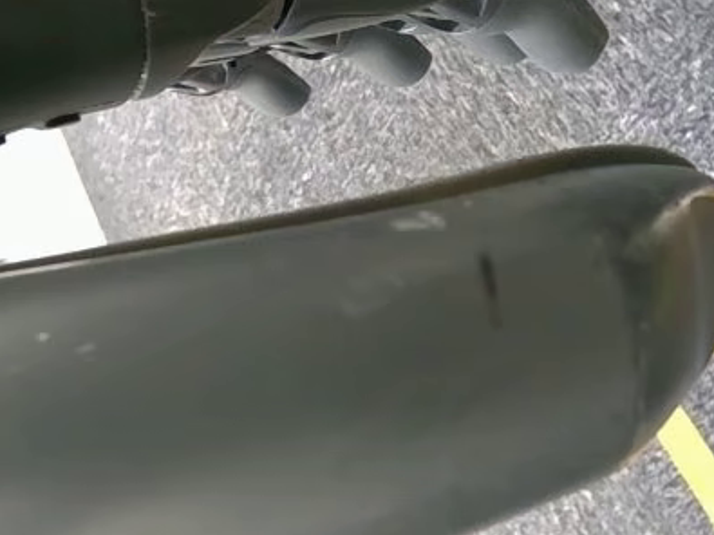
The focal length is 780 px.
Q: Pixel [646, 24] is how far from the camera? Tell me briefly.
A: From where the picture was taken, pixel [646, 24] is about 56.8cm away.
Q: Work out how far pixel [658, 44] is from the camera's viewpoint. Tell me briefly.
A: The depth of pixel [658, 44] is 56.3cm.
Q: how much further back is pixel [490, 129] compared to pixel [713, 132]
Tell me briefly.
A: Relative to pixel [713, 132], pixel [490, 129] is further back by 11.8cm.
